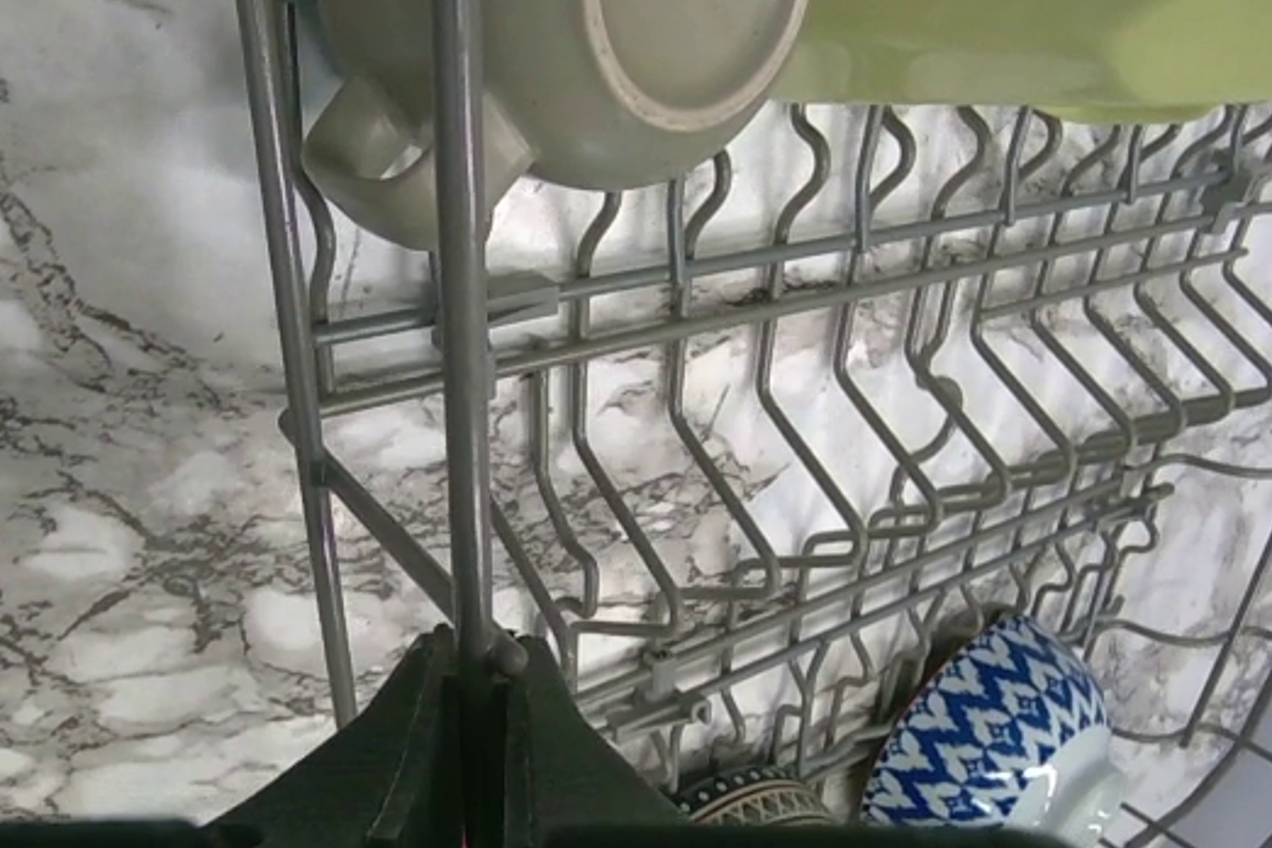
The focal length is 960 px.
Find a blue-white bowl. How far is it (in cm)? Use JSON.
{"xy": [997, 742], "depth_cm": 33.7}
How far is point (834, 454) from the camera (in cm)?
28.5
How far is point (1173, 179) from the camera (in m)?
0.306
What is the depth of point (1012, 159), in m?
0.266
